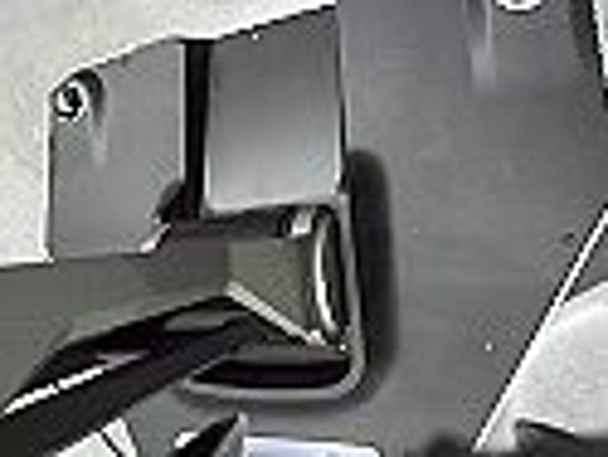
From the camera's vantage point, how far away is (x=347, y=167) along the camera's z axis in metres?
0.418

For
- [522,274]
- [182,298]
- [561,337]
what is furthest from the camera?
[561,337]

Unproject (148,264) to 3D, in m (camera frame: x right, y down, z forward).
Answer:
(-0.076, 0.018, 0.217)

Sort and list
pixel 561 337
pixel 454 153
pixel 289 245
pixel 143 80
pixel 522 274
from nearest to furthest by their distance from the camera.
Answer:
pixel 289 245
pixel 522 274
pixel 454 153
pixel 143 80
pixel 561 337

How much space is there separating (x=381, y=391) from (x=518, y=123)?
260mm

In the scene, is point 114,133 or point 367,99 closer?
point 367,99

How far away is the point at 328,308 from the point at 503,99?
238 millimetres

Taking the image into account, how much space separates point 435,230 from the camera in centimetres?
38.2

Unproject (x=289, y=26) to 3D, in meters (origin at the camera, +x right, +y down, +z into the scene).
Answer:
(-0.017, -0.244, 0.531)

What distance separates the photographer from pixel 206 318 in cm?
28.6

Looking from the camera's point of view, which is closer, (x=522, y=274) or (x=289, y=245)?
(x=289, y=245)

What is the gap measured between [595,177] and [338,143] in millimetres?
235

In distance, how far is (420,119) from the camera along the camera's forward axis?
402mm

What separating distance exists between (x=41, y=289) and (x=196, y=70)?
0.430 metres

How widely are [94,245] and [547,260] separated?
0.499 metres

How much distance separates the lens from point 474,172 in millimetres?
378

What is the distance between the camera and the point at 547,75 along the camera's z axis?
0.368 meters

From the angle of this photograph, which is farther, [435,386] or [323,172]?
[323,172]

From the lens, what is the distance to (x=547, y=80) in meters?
0.368

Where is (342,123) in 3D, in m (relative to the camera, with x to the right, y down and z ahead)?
(0.041, -0.109, 0.457)

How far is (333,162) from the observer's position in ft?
1.511

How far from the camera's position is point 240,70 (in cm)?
54.6

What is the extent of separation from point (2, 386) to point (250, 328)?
0.165 metres
